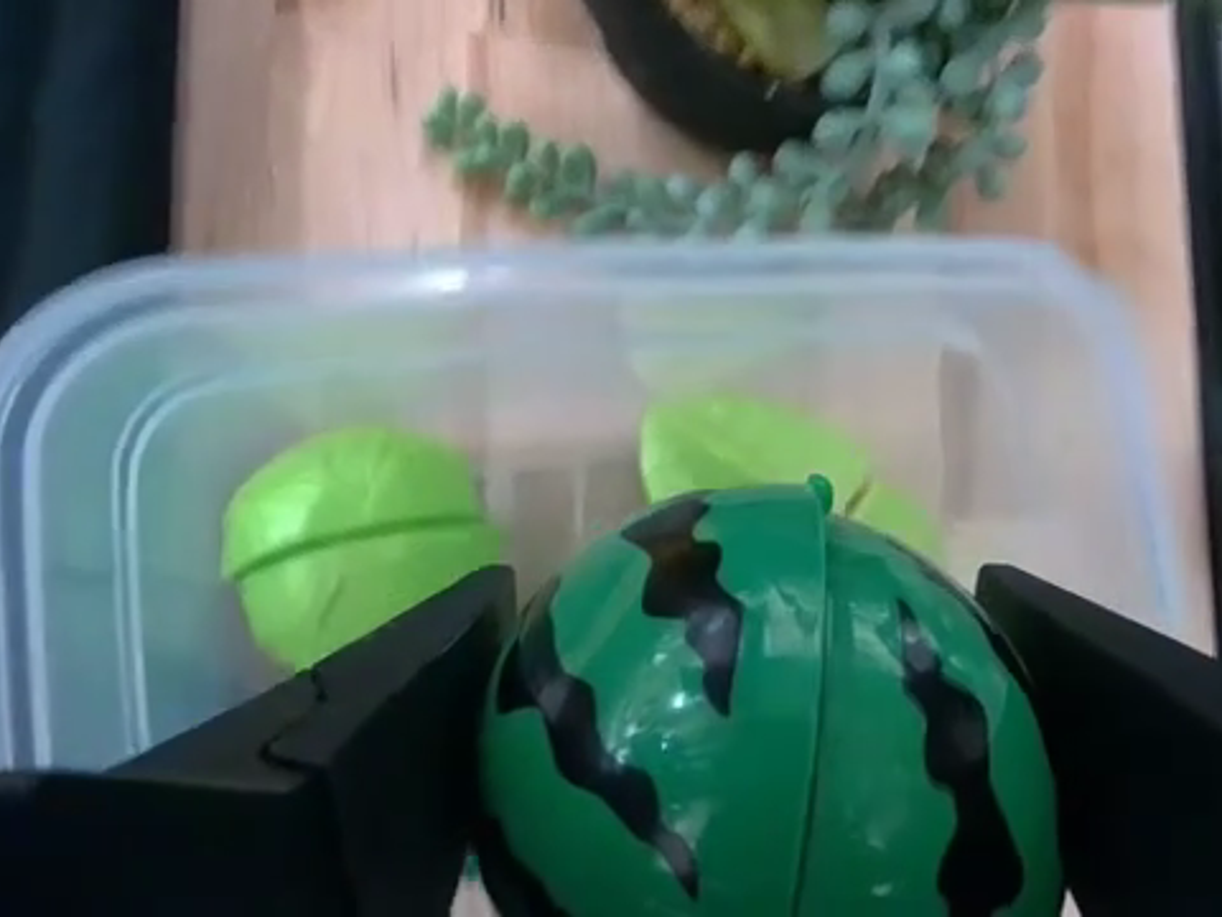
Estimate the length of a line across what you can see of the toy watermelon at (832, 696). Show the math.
Actual span ≈ 5.2 cm
Edges: (487, 696), (1027, 696)
Span in pixels = 1027 − 487 = 540 px
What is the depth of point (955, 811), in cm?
7.1
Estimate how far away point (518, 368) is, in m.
0.200
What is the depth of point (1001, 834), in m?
0.072
